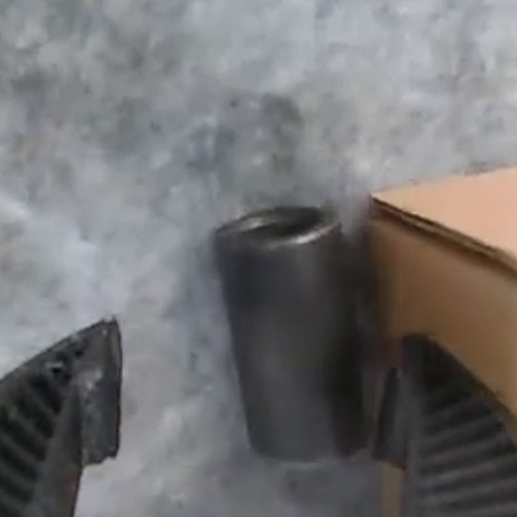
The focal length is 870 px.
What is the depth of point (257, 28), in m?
0.130
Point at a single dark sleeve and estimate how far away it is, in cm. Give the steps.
Pixel: (292, 331)
Edge pixels: (273, 208), (318, 458)
Apparent size = √((318 − 273)² + (458 − 208)²) = 254 px
Physical size ≈ 3.9 cm
Distance from the camera = focal length × physical size / apparent size = 870 × 3.9 / 254 = 13.4 cm
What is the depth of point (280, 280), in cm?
12.5
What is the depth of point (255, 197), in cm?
13.5
